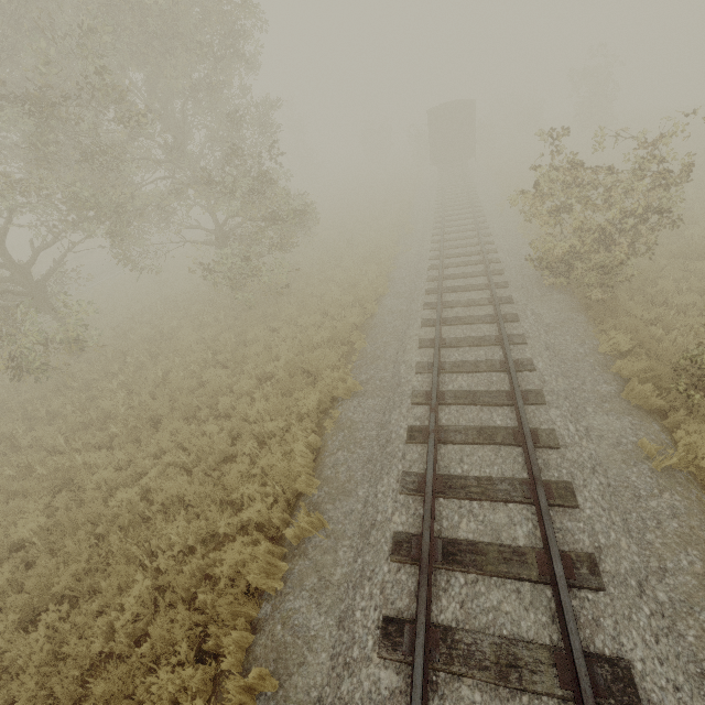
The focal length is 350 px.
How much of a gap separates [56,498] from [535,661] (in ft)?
30.3

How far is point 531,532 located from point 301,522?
11.3ft

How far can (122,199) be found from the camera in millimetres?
10672

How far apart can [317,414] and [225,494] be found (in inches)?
103

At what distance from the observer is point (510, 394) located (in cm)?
685

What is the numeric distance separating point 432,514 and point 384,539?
2.52ft

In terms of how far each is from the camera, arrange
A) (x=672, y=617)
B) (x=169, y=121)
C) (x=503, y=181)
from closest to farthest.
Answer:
1. (x=672, y=617)
2. (x=169, y=121)
3. (x=503, y=181)

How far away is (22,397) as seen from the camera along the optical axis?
37.0 feet

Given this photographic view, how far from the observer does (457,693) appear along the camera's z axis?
3.59 meters

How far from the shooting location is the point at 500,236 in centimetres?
1472

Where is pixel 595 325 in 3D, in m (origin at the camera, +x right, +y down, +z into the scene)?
(6.28, -0.70, 9.12)

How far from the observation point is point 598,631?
3.77m

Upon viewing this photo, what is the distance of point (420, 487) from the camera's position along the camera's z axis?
18.2 ft

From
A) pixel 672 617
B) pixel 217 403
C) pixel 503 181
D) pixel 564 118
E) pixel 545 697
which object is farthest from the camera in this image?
pixel 564 118

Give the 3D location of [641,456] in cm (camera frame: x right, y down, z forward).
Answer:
(451, 163, 550)

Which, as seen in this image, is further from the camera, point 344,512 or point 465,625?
point 344,512

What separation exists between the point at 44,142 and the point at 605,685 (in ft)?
47.7

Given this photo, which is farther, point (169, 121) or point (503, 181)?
point (503, 181)

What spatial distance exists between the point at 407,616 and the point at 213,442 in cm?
551

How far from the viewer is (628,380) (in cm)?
716

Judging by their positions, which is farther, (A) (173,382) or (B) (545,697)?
(A) (173,382)

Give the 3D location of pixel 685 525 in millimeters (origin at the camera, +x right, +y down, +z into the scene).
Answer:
(4335, 2257, 4586)
